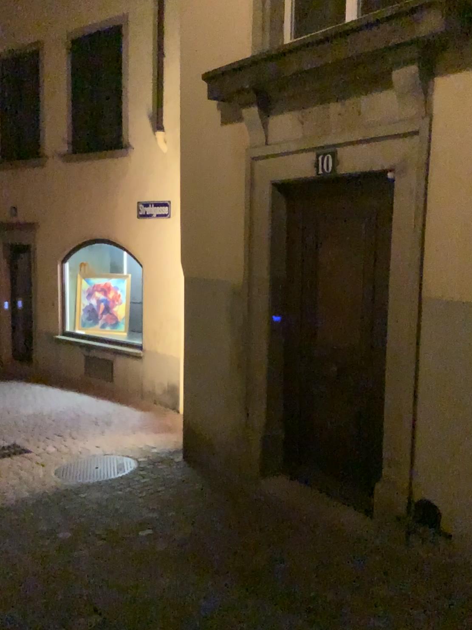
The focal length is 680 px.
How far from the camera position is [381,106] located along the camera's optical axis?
4175 mm

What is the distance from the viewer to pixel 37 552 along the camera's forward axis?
4.09 m

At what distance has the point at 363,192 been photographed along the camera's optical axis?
14.9ft

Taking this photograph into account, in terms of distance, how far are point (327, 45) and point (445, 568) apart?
314 centimetres

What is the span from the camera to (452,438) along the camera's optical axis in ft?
12.6

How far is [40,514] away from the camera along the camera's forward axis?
4.71 meters

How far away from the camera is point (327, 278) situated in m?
4.85

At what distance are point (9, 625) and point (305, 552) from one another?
169 centimetres

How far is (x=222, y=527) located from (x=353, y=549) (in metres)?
0.90

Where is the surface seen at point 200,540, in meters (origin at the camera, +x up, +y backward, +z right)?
(-1.41, -4.27, -0.22)

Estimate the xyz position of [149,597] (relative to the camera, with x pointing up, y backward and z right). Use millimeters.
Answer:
(-1453, -3497, -446)

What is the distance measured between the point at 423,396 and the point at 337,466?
3.84 feet

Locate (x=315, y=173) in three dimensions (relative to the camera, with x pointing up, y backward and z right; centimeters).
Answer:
(98, -472, 55)

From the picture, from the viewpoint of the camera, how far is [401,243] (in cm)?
412

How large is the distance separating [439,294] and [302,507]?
73.5 inches

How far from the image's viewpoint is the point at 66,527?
4492 millimetres

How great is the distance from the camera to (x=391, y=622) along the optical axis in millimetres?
3197
